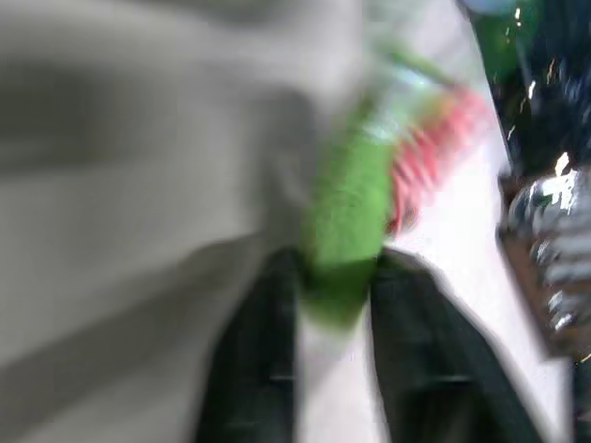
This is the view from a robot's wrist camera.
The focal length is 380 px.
Depth estimate for the green plush keychain @ x=346, y=218, please.
A) 9.0 centimetres
B) 16.7 centimetres
A) 9.0 centimetres
quick check: the spot at x=219, y=252 or the spot at x=247, y=296 closer to cam?
A) the spot at x=247, y=296
B) the spot at x=219, y=252
A) the spot at x=247, y=296
Not the pixel distance, the real one: how far is the green plush keychain @ x=346, y=218 from the spot at x=339, y=230?
0.4 centimetres
Range to the spot at x=110, y=316?
A) 12.4 centimetres
B) 8.1 centimetres
B) 8.1 centimetres
